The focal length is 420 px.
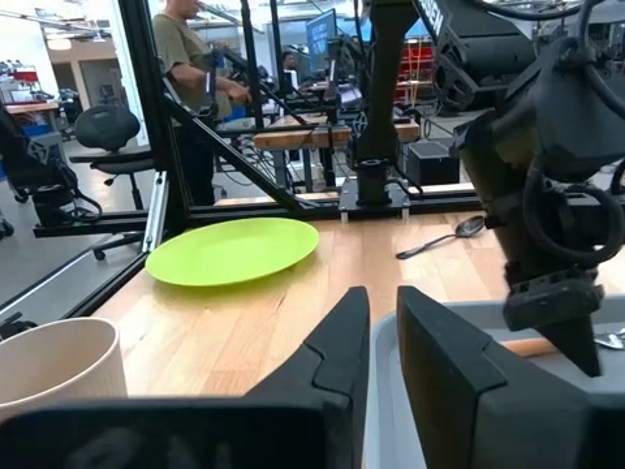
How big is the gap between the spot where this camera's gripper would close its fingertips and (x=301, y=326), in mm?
351

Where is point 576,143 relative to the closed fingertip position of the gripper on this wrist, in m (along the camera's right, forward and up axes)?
(0.132, 0.121, 0.070)

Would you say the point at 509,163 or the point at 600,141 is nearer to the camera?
the point at 600,141

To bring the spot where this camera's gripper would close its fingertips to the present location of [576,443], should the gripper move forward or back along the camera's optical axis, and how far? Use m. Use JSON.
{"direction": "back", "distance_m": 0.070}

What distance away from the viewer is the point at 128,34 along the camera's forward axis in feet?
2.325

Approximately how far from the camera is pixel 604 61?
23.7cm

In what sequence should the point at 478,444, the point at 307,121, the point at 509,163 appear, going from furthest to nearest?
the point at 307,121
the point at 509,163
the point at 478,444

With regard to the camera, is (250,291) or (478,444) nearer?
(478,444)

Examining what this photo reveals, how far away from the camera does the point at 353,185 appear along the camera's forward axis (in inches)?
33.60

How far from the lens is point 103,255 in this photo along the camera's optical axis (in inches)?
130.78

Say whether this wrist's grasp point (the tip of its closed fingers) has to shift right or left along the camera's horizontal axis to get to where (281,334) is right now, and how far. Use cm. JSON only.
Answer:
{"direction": "left", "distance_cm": 5.0}

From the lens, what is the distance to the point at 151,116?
2.461 ft

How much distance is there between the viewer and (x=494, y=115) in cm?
28.1

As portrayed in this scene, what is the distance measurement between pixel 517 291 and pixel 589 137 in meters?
0.107

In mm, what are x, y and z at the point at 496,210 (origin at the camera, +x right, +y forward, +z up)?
(138, 305, 18)

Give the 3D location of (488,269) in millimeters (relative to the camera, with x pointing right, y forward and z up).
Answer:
(224, 518, -44)

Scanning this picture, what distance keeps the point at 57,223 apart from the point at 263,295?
53.5 cm

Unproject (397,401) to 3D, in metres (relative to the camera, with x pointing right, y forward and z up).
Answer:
(0.067, 0.323, -0.130)

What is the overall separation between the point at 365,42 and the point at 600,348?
1.587 ft

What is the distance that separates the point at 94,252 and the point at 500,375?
372.5 cm

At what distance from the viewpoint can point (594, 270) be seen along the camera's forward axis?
257mm

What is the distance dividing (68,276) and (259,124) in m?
1.770

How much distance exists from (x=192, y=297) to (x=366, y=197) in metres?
0.359

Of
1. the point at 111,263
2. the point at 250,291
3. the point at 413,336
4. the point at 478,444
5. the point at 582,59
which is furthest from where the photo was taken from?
the point at 111,263

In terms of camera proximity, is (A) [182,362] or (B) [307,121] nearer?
(A) [182,362]

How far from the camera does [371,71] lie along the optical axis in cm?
60.3

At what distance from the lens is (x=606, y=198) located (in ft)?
0.846
